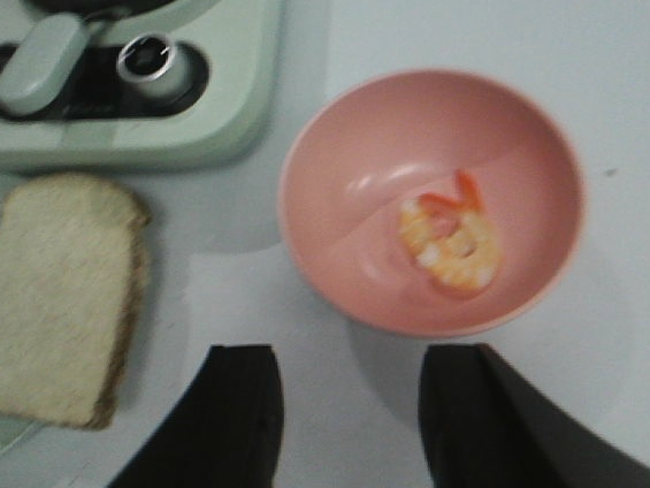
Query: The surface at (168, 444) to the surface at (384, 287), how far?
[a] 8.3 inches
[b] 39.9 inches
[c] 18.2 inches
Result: a
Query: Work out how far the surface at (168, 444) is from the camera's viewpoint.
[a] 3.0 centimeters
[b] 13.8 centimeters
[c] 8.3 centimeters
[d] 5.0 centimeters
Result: c
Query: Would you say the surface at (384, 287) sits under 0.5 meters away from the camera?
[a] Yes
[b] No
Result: a
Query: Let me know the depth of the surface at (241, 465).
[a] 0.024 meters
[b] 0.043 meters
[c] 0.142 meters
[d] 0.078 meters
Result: d
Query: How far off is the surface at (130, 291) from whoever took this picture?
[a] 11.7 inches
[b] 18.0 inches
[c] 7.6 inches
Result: a
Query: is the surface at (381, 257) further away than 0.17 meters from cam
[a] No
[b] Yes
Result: b
